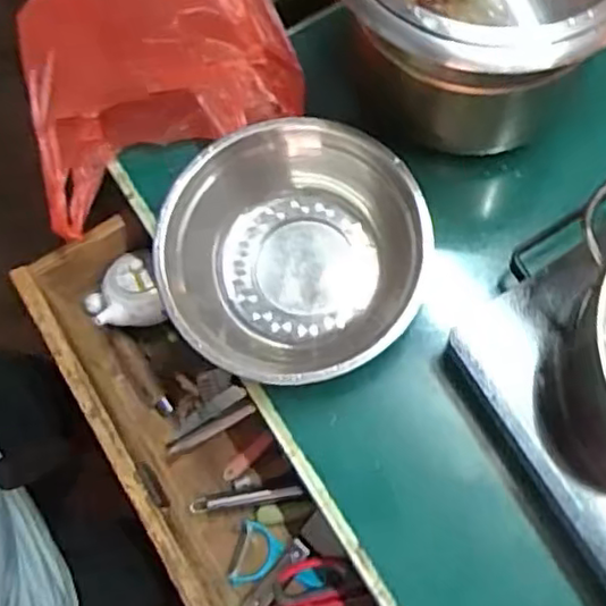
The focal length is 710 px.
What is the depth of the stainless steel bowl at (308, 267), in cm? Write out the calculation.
Endpoints: (152, 251), (433, 251)
True span: about 25.0 cm
Apparent span = 433 - 152 = 281 px
Distance from the camera = focal length * true span / apparent span = 710 * 25.0 / 281 = 63.2 cm
